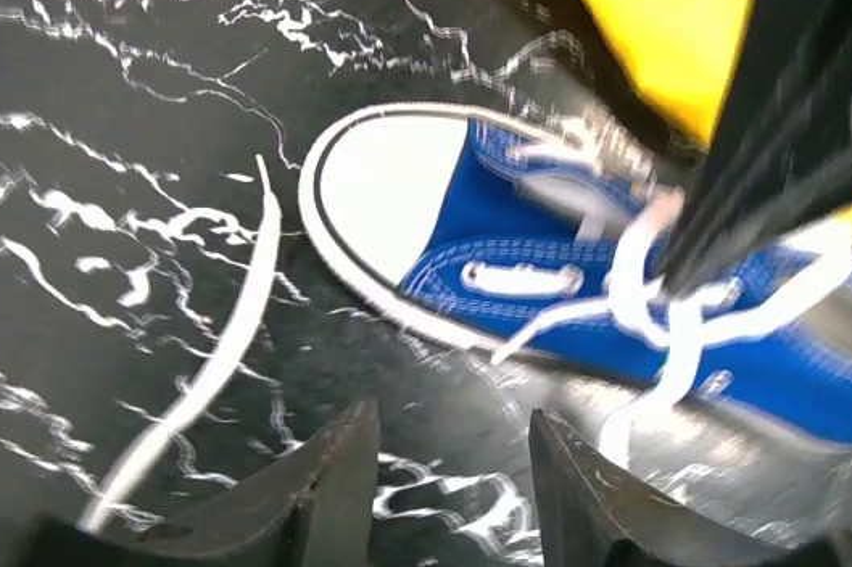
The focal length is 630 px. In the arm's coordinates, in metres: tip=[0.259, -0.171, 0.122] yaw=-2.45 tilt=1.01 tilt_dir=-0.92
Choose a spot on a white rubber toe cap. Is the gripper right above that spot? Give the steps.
White rubber toe cap: at (387, 171)
Where the gripper would land: (444, 427)
Offset right in the picture ≈ -0.023 m
Offset up in the picture ≈ 0.091 m
Picture right, in the arm's axes = (cos(yaw), sin(yaw)) = (cos(-2.45), sin(-2.45)) = (-0.770, -0.638)
Picture up, in the arm's axes = (-sin(yaw), cos(yaw)) = (0.638, -0.770)
Move = offset right × picture right + offset up × picture up = -0.023 × (-0.770, -0.638) + 0.091 × (0.638, -0.770) = (0.076, -0.055) m
New position = tip + move = (0.259, -0.171) + (0.076, -0.055) = (0.335, -0.226) m
Length of the move = √(0.076² + (-0.055)²) = 0.094 m
Lined up (within 0.02 m)? 0.094 ≥ 0.02, so no
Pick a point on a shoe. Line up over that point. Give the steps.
Shoe: at (483, 231)
Where the gripper would land: (444, 427)
Offset right in the picture ≈ 0.012 m
Offset up in the picture ≈ 0.068 m
Picture right, in the arm's axes = (cos(yaw), sin(yaw)) = (cos(-2.45), sin(-2.45)) = (-0.770, -0.638)
Picture up, in the arm's axes = (-sin(yaw), cos(yaw)) = (0.638, -0.770)
Move = offset right × picture right + offset up × picture up = 0.012 × (-0.770, -0.638) + 0.068 × (0.638, -0.770) = (0.034, -0.060) m
New position = tip + move = (0.259, -0.171) + (0.034, -0.060) = (0.293, -0.231) m
Length of the move = √(0.034² + (-0.060)²) = 0.069 m
Lined up before the move (within 0.02 m)? 0.069 ≥ 0.02, so no
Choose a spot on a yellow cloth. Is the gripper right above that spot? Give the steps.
Yellow cloth: at (669, 10)
Where the gripper would land: (444, 427)
Offset right in the picture ≈ 0.090 m
Offset up in the picture ≈ 0.172 m
Picture right, in the arm's axes = (cos(yaw), sin(yaw)) = (cos(-2.45), sin(-2.45)) = (-0.770, -0.638)
Picture up, in the arm's axes = (-sin(yaw), cos(yaw)) = (0.638, -0.770)
Move = offset right × picture right + offset up × picture up = 0.090 × (-0.770, -0.638) + 0.172 × (0.638, -0.770) = (0.040, -0.190) m
New position = tip + move = (0.259, -0.171) + (0.040, -0.190) = (0.299, -0.361) m
Length of the move = √(0.040² + (-0.190)²) = 0.194 m
Lined up (within 0.02 m)? 0.194 ≥ 0.02, so no
